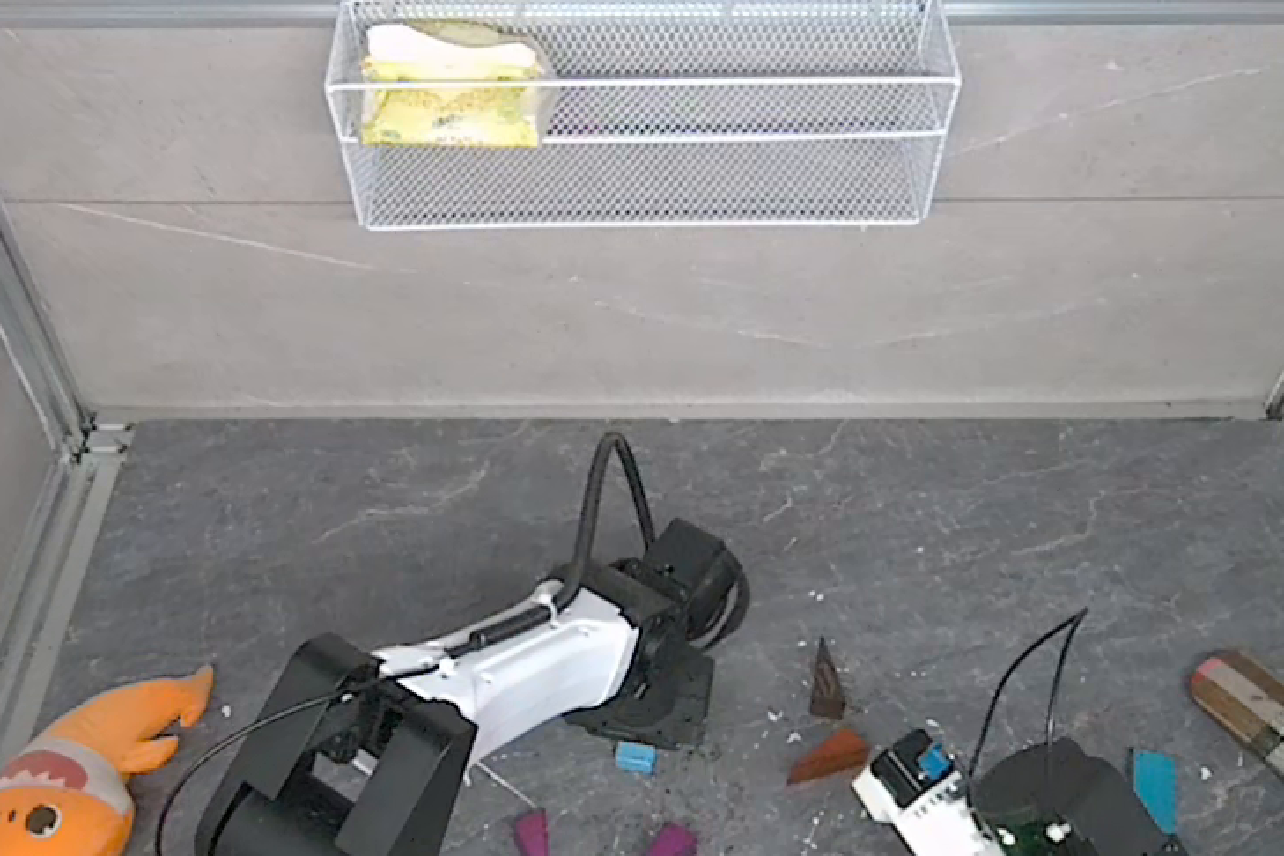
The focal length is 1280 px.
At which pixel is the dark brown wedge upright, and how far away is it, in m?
(828, 698), 1.004 m
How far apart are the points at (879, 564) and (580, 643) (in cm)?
49.7
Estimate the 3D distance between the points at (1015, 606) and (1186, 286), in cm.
34.2
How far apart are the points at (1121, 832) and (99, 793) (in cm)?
66.8
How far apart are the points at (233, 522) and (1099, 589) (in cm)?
76.5
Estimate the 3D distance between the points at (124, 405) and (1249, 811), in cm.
105.6
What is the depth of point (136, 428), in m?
1.25
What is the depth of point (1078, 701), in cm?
103.5
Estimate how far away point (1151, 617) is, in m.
1.09
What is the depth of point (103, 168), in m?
1.06
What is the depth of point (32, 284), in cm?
115.1
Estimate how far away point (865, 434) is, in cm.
122.2
